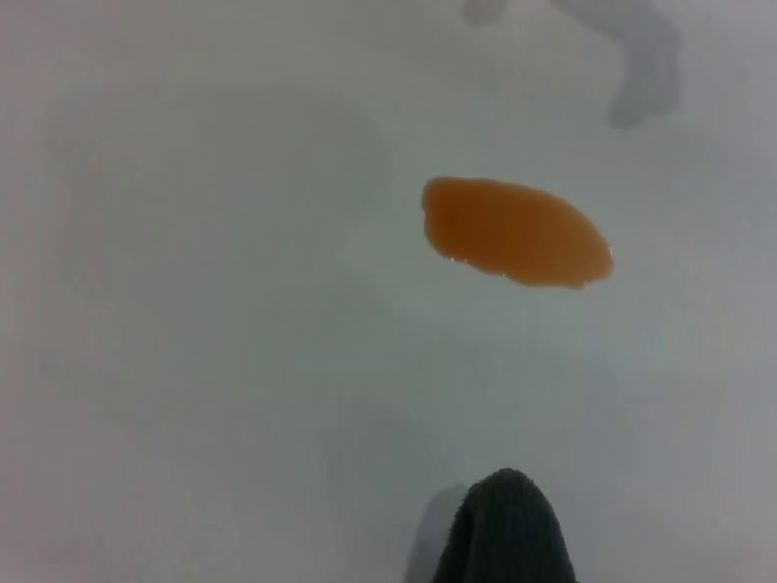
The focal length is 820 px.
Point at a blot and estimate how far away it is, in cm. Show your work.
Position in the image: (517, 233)
Edge pixels: (423, 210), (613, 257)
Size in pixels = sqrt((613 - 423)^2 + (257 - 210)^2) = 196 px
Real size: about 6.8 cm
Distance from the camera = focal length * real size / size in pixels = 820 * 6.8 / 196 = 28.4 cm
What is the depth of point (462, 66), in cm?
30.2
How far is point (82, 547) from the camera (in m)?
0.19
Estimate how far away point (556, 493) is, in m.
0.23
